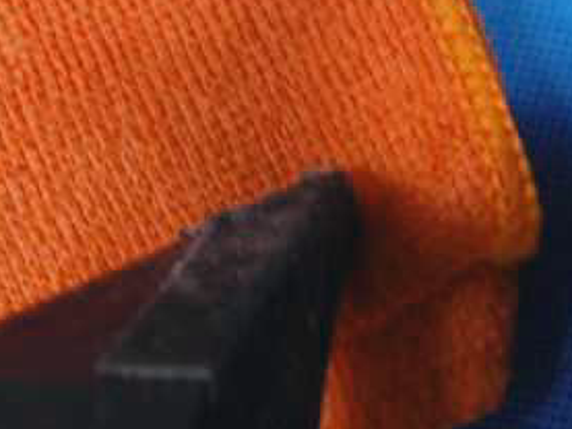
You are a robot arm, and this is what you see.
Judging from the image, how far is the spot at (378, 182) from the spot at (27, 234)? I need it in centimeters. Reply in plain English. The direct distance between the spot at (378, 182) and the spot at (27, 234) works out to 4.4 cm.
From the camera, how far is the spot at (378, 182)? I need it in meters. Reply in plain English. From the lens, the spot at (378, 182) is about 0.167 m away.
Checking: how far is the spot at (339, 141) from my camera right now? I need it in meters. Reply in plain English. The distance from the camera to the spot at (339, 141) is 0.168 m.
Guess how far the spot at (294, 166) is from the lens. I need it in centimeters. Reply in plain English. From the lens, the spot at (294, 166) is about 16.8 cm away.
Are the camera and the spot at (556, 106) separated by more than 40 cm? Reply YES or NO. NO
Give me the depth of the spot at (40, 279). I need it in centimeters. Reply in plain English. The range from the camera to the spot at (40, 279) is 17.1 cm.
